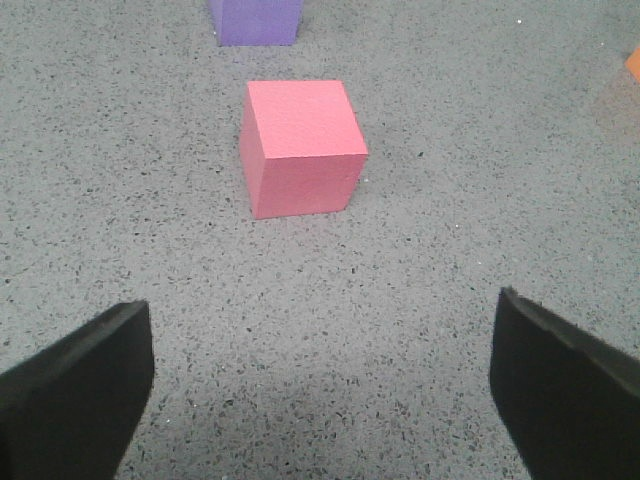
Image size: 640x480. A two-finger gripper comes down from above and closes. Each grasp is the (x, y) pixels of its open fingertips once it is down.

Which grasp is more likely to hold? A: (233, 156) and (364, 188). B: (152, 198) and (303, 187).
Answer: A

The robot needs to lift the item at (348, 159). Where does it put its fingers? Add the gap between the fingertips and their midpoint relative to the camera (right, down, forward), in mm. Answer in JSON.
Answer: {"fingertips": [[230, 156], [368, 185]], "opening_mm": 85, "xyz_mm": [-12, -28, 296]}

